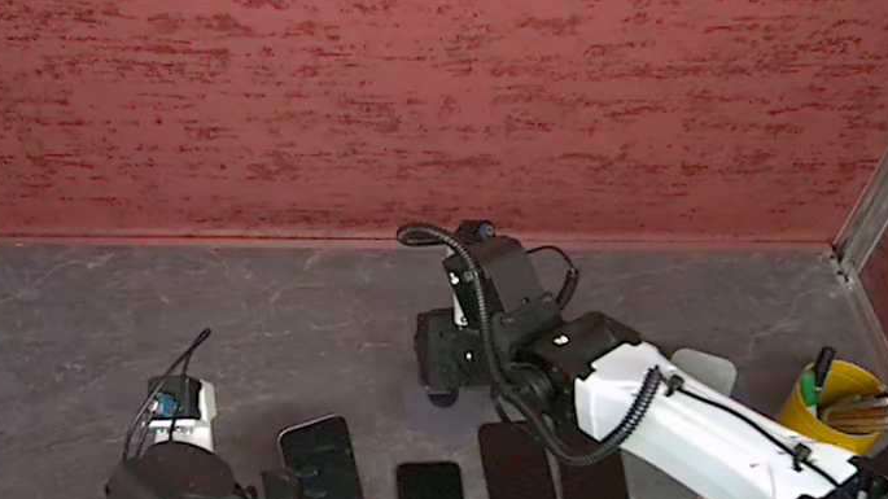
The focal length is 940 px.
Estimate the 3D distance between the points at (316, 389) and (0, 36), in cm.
52.4
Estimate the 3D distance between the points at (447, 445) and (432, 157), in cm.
35.6
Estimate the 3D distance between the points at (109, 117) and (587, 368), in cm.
71.1
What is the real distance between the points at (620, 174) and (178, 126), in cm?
54.8
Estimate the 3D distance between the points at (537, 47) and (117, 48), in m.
0.462
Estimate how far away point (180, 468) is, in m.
0.556
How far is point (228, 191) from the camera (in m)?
1.196
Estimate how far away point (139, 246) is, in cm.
122.9
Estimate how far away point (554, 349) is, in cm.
67.2
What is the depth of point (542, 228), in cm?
125.5
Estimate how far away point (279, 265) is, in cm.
122.1
